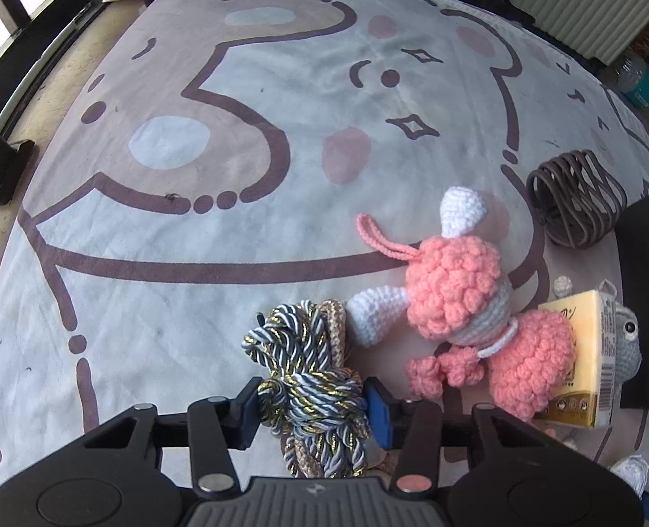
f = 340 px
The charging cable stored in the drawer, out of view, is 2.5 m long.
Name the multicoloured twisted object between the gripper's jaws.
It is a bundle of knotted rope or cord.
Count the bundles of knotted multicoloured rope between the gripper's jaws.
There is one bundle of rope.
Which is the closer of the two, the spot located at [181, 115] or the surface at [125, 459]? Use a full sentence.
Looking at the spot located at [181, 115] and the surface at [125, 459], the camera sits closer to the surface at [125, 459].
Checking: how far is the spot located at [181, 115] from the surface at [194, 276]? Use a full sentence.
The real-world distance between the spot located at [181, 115] and the surface at [194, 276] is approximately 0.126m.
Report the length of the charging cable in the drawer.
2.5 m
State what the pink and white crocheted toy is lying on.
It is lying on a light-coloured cloth with a cartoon print.
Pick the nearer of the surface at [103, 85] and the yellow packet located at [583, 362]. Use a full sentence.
Looking at the surface at [103, 85] and the yellow packet located at [583, 362], what sits nearer the lens is the yellow packet located at [583, 362].
